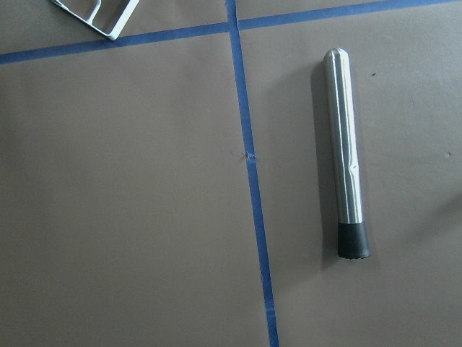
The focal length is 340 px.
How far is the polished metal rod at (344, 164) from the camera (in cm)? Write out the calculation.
Actual size: about 20.7 cm
Edge pixels: (332, 49), (354, 258)
Size in pixels = sqrt((354 - 332)^2 + (258 - 49)^2) = 210 px
Depth = focal length * actual size / size in pixels = 340 * 20.7 / 210 = 33.5 cm
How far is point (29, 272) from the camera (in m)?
0.360
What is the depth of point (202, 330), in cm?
36.5
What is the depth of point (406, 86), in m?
0.345
